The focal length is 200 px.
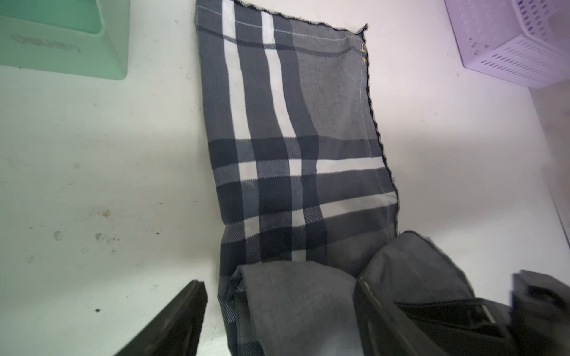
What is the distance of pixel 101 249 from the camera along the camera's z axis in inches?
5.41

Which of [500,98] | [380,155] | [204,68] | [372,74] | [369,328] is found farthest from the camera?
[500,98]

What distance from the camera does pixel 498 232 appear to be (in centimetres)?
31.5

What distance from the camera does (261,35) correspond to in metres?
0.222

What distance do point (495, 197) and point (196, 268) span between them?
458 mm

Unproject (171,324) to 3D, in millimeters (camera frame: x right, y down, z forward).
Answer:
(-38, 47, 67)

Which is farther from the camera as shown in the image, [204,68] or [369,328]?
[204,68]

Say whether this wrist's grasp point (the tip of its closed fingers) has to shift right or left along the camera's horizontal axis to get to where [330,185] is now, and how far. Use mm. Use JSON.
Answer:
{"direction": "right", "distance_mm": 52}

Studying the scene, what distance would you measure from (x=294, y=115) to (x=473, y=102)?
37.7cm

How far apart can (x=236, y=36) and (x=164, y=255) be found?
0.679ft

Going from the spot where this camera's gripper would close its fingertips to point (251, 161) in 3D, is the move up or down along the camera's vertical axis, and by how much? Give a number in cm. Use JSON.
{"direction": "up", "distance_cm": 6.3}

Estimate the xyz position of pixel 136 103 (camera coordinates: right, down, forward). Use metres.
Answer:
(-0.120, -0.056, 0.163)

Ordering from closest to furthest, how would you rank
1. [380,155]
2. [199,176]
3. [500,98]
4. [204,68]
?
[199,176] → [204,68] → [380,155] → [500,98]

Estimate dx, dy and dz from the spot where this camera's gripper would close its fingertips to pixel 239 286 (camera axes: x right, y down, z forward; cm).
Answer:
(-3.4, 3.1, 6.1)

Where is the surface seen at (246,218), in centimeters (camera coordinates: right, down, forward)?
(-3.2, 3.5, 17.6)

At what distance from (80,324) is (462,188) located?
445 millimetres

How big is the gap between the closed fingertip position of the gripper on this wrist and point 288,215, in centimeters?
9.7

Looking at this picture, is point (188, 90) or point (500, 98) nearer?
point (188, 90)

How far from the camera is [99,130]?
150 millimetres

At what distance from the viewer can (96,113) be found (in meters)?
0.152

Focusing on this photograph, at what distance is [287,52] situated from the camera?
0.230 metres

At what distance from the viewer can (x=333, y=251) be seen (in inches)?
7.91

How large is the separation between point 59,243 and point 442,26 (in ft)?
1.994

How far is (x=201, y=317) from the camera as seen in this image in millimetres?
92

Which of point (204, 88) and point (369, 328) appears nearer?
point (369, 328)

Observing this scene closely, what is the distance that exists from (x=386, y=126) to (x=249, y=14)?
211 mm

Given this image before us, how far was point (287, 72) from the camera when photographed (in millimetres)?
224
